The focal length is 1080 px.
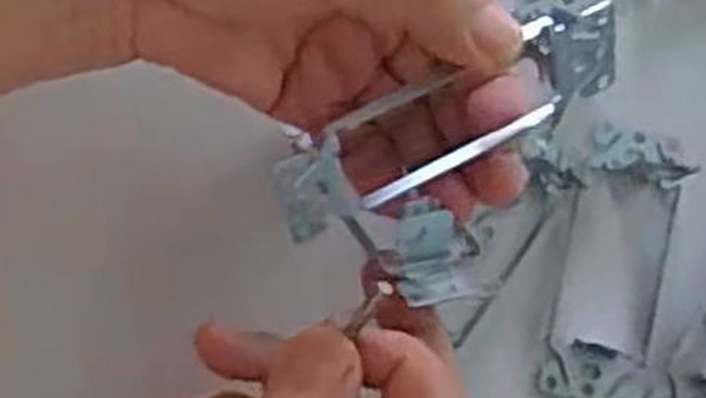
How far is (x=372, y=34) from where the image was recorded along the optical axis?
0.351 meters

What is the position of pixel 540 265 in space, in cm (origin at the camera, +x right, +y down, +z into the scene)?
(6.7, 2.4, 41.2)

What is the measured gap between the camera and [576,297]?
0.412 meters

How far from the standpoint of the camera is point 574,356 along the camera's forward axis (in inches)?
16.05

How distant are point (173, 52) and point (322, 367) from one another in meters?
0.107

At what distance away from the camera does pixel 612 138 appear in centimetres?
42.6

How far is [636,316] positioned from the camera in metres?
0.414

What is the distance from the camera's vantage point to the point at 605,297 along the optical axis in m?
0.413

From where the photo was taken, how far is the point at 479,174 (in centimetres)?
34.3

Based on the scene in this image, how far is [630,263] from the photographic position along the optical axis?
41.8cm

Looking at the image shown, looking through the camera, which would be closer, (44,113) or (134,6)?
(134,6)

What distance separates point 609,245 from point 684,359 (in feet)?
0.152

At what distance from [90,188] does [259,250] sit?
0.065 metres

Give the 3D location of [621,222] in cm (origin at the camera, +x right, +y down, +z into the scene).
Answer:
(9.7, 0.8, 41.9)

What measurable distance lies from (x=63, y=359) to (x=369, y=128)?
0.441 ft

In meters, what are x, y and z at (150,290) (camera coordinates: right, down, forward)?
(-0.073, 0.033, 0.385)

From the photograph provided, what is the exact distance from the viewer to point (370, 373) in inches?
12.17

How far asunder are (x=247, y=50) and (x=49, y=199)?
0.324ft

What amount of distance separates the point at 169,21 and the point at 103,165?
0.080 meters
